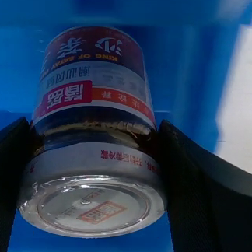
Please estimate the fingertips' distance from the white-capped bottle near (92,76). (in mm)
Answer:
32
